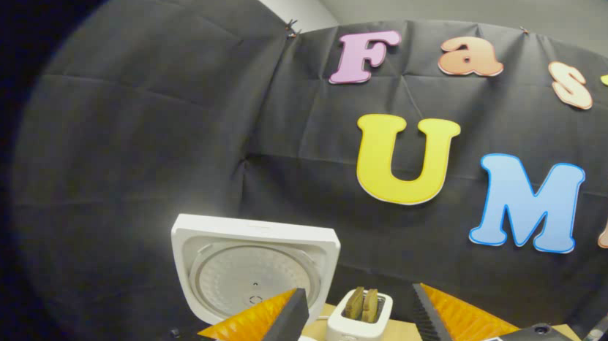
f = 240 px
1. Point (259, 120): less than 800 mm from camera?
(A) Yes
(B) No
(B)
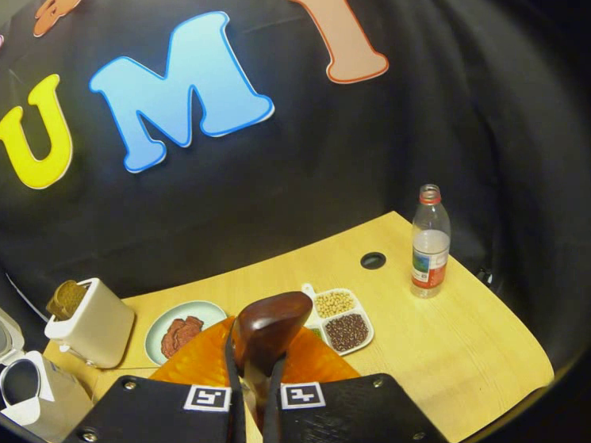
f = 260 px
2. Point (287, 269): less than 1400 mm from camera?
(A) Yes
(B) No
(A)
